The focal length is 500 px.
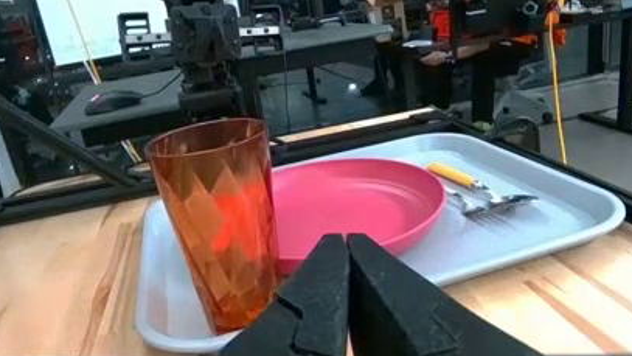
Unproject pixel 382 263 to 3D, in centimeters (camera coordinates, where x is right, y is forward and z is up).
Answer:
(1.2, 8.9, -1.5)

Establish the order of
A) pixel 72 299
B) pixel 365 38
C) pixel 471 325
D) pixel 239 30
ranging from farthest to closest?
pixel 365 38
pixel 239 30
pixel 72 299
pixel 471 325

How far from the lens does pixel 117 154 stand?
1035 millimetres

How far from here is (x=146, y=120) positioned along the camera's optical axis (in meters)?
1.026

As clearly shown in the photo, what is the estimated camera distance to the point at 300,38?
48.58 inches

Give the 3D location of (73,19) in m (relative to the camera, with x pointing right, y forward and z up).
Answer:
(-1.422, 2.875, 0.929)

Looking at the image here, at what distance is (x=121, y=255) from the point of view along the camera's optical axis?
0.567 m

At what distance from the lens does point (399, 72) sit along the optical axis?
2761 millimetres

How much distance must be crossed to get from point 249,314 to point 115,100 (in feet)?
2.741

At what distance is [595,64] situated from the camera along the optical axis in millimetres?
3836

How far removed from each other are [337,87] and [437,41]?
4.235 ft

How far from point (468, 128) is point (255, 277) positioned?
496 millimetres

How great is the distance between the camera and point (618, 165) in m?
2.644

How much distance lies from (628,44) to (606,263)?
302.8 cm

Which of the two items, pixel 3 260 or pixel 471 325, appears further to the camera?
pixel 3 260

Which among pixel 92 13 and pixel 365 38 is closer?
pixel 365 38

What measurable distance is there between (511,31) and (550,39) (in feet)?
1.005

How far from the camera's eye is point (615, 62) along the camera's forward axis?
3856 mm

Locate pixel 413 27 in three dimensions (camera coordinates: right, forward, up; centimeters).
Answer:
(52.0, 268.9, 80.5)

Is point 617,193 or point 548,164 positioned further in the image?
point 548,164

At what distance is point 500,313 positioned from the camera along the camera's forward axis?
0.389m

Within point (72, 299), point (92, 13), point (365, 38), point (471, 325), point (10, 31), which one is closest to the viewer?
point (471, 325)

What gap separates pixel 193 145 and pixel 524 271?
296 millimetres
